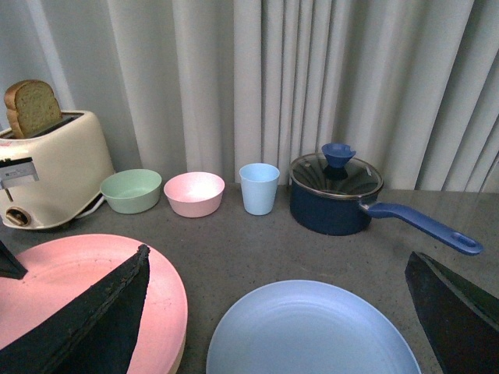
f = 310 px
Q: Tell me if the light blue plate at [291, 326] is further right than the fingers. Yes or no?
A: Yes.
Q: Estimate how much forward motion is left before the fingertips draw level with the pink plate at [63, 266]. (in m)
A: 0.235 m.
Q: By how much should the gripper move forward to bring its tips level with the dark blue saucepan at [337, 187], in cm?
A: 37.8 cm.
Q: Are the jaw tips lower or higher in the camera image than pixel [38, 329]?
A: Higher.
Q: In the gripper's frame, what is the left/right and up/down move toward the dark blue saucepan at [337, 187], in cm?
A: Right by 13.7 cm and down by 18.6 cm.
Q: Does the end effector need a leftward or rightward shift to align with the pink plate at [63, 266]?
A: Left.
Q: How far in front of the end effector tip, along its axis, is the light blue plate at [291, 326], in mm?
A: 170 mm.
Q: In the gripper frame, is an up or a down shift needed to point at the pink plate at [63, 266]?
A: Down.
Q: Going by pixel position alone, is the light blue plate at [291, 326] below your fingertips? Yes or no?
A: Yes.
